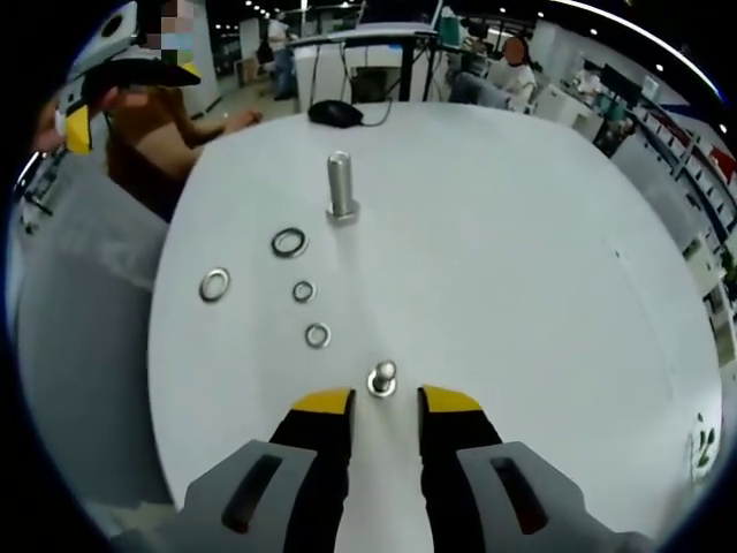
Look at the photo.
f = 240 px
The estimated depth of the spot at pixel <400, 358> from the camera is 163 millimeters.
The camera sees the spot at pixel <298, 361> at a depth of 160 millimeters.
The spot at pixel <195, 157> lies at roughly 440 millimeters from the camera.
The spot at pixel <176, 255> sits 208 millimeters from the camera.
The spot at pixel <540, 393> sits 146 millimeters from the camera.
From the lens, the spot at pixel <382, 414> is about 143 millimeters away.
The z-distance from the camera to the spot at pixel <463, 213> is 241 millimeters.
